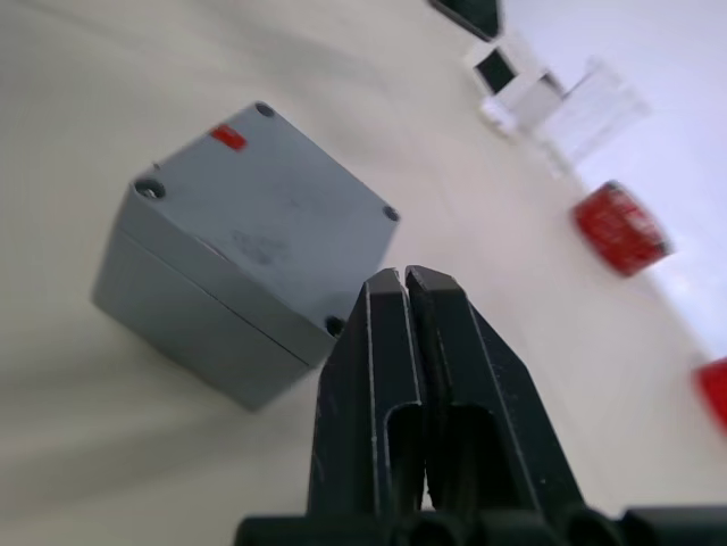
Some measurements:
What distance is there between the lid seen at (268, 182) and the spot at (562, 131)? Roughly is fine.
Best guess: 49 cm.

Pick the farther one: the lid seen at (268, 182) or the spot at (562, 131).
The more distant is the spot at (562, 131).

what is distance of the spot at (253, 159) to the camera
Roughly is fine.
The spot at (253, 159) sits about 14 cm away.

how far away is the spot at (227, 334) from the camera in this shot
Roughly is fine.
The depth is 13 cm.

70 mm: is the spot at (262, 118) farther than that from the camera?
Yes

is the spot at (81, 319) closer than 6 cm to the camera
No

